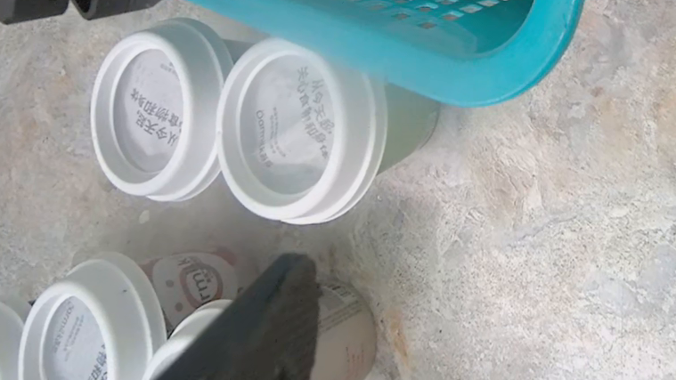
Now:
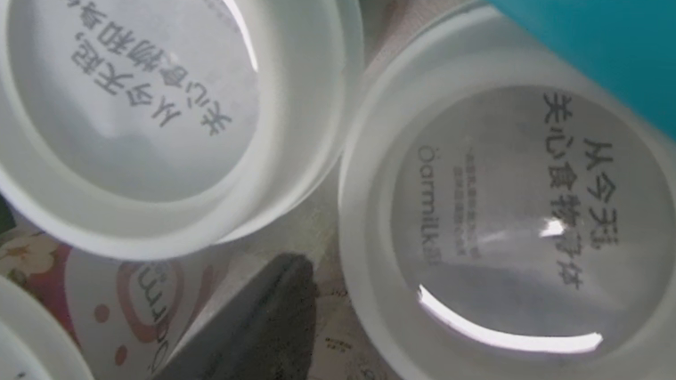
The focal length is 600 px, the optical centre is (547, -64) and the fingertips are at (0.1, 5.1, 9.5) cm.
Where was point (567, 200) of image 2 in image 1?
[307, 109]
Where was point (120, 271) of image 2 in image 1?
[183, 271]
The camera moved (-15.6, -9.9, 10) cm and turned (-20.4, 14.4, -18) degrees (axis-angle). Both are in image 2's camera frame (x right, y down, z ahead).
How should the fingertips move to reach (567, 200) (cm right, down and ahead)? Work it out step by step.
Same point in image 1: (307, 109)
Lens distortion: small
With the camera's turn undone = (307, 109) rotated by (20.4, -14.4, 18) degrees = (101, -217)
Parallax in x = 101 - 567 = -466 px
Pixels from centre = 101 - 547 = -446 px
Depth = (focal length * move right - pixels from centre * move ahead) / parallax = (600 * (-15.6) - (-446) * 10) / (-466) = (-9360 - (-4460)) / (-466) = -4900 / (-466) = 10.5 cm
Right of the camera ~ 0.3 cm
Down from the camera ~ 4.3 cm
Offset = (right, down, depth) - fingertips = (0.3, 4.3, 10.5) - (0.1, 5.1, 9.5) = (0.2, -0.8, 1.0) cm
Between the fingers? maybe
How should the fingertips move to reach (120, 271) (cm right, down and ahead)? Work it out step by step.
Same point in image 1: (183, 271)
Lens distortion: small
With the camera's turn undone = (183, 271) rotated by (20.4, -14.4, 18) degrees = (-79, -88)
Parallax in y = -88 - 271 = -359 px
Pixels from centre = -88 - (-64) = -24 px
Depth = (focal length * move down - pixels from centre * move ahead) / parallax = (600 * (-9.9) - (-24) * 10) / (-359) = (-5940 - (-240)) / (-359) = -5700 / (-359) = 15.9 cm
Right of the camera ~ -11.3 cm
Down from the camera ~ 8.3 cm
Offset = (right, down, depth) - fingertips = (-11.3, 8.3, 15.9) - (0.1, 5.1, 9.5) = (-11.4, 3.2, 6.4) cm
Between the fingers? no
